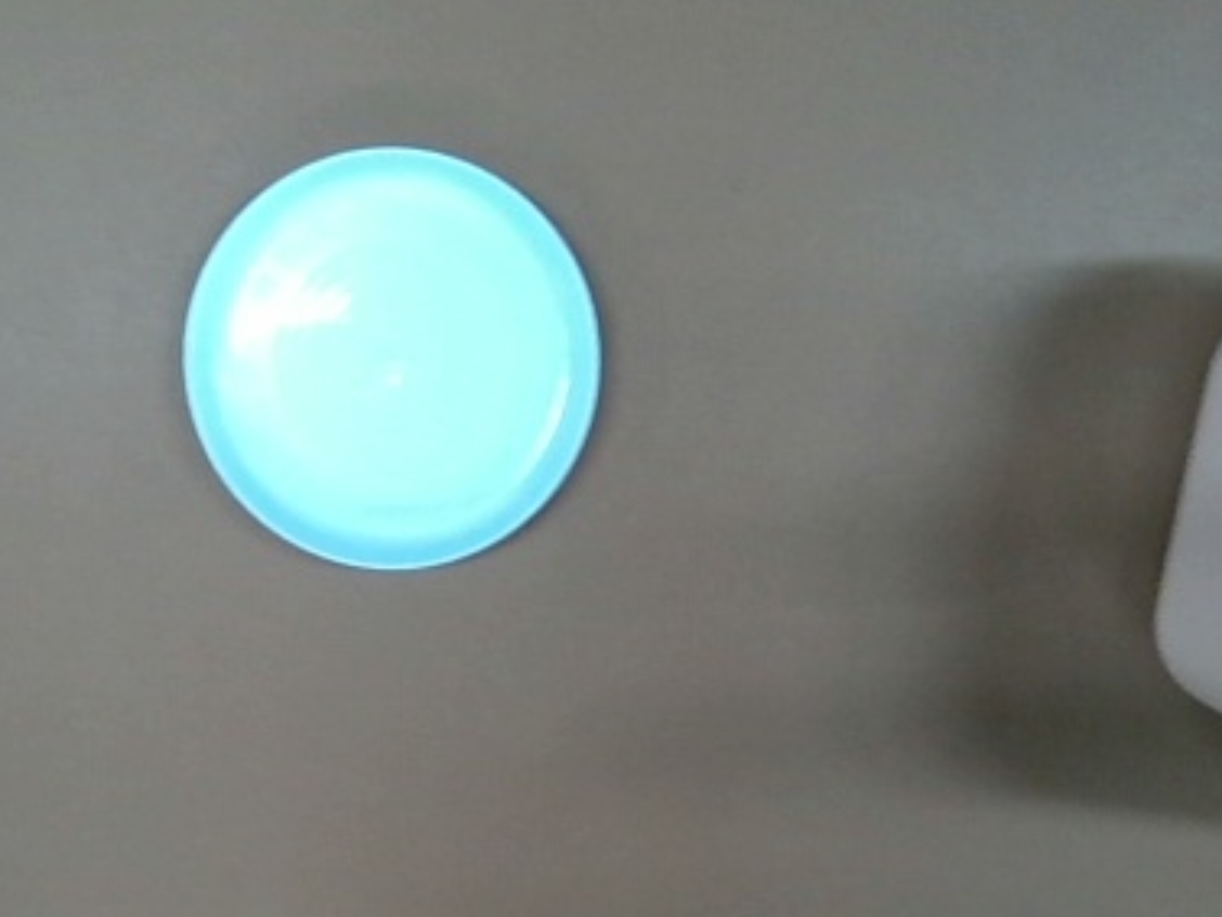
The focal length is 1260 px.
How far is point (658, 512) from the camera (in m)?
0.59
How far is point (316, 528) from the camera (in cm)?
59.1
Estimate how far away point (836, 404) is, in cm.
58.3
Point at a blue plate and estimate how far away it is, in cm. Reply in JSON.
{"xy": [394, 323], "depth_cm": 57.3}
